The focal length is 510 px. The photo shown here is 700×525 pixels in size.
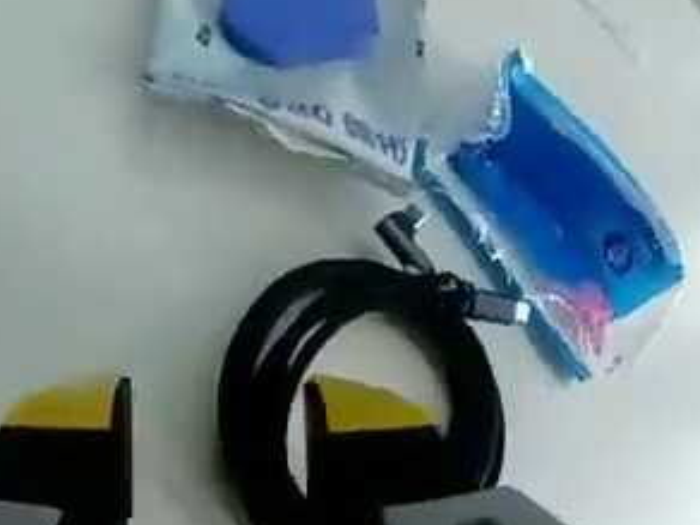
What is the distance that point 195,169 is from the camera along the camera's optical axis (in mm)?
166

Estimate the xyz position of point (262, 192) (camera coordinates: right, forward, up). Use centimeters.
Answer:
(-3.0, 17.4, 2.4)

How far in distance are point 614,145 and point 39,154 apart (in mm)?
329

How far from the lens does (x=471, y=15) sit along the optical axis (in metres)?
0.29

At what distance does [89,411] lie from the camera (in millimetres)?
88

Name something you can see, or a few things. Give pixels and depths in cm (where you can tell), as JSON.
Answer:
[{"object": "blue packet", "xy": [559, 209], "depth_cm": 21.8}, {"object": "coiled black cable", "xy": [252, 408]}, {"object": "blue disc", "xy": [288, 5], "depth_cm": 20.2}]

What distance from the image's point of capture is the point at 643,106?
356mm

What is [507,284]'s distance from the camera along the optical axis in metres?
0.21

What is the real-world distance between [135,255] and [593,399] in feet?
0.66

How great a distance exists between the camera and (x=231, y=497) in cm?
13.4

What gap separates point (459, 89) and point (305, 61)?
0.09m

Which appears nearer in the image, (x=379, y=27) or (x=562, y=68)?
(x=379, y=27)

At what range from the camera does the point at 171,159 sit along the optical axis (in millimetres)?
163

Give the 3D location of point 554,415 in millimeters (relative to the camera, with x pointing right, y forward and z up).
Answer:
(89, 197, -67)

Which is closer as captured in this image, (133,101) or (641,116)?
(133,101)

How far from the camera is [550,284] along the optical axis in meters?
0.21

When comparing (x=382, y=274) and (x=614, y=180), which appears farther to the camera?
(x=614, y=180)

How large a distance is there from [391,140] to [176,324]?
103 millimetres
